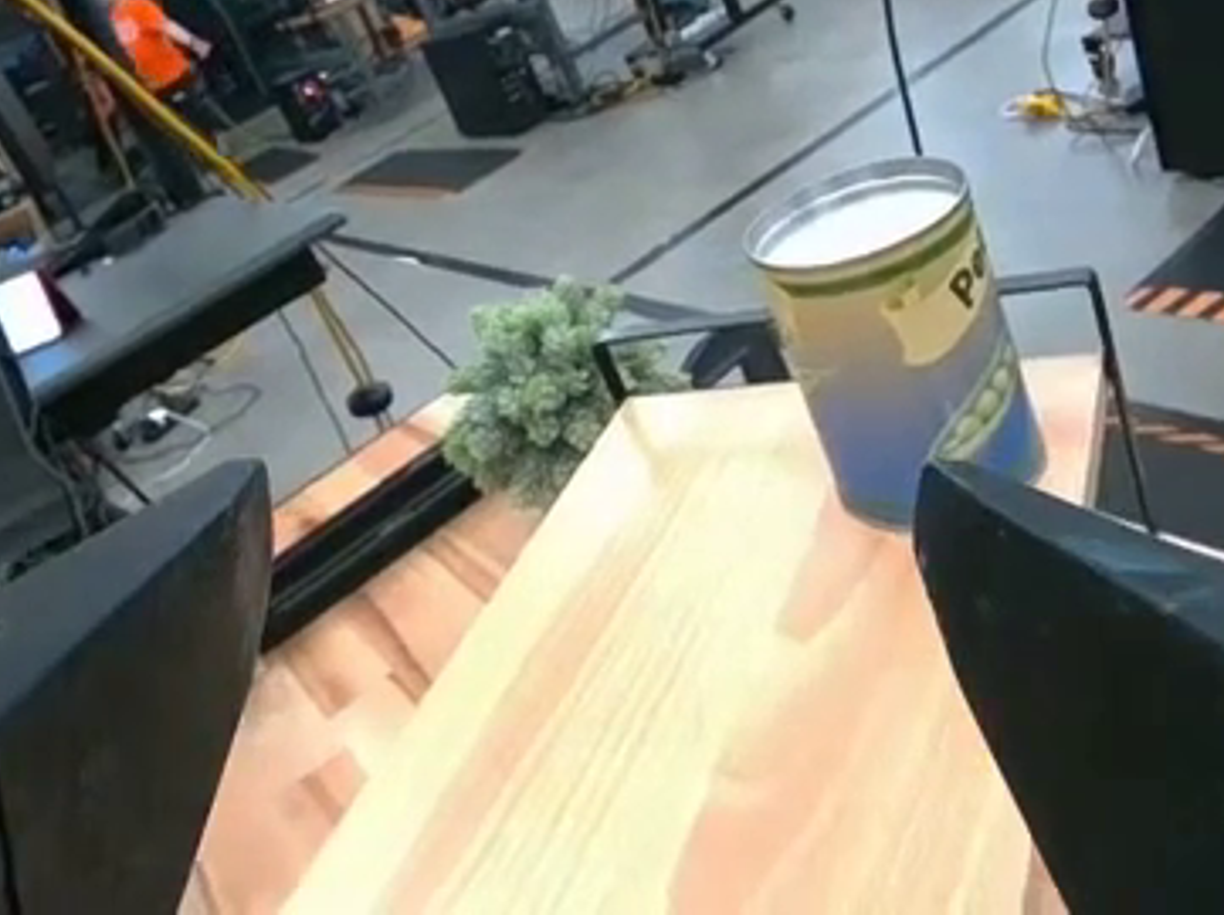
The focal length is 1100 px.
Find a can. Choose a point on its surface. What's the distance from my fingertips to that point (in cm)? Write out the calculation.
Where the fingertips would meet: pixel (612, 500), depth ≈ 10.9 cm
Can: pixel (866, 252), depth ≈ 30.3 cm
Forward = object depth - fingertip depth = 30.3 - 10.9 = 19.4 cm
Right of the fingertips ≈ 8.9 cm
Down from the fingertips ≈ -3.5 cm
Straight-line distance = sqrt(forward^2 + right^2 + down^2) = sqrt(19.4^2 + 8.9^2 + (-3.5)^2) = 21.6 cm
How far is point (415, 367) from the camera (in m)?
3.223
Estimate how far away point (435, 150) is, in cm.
510.1
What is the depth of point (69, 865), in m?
0.068
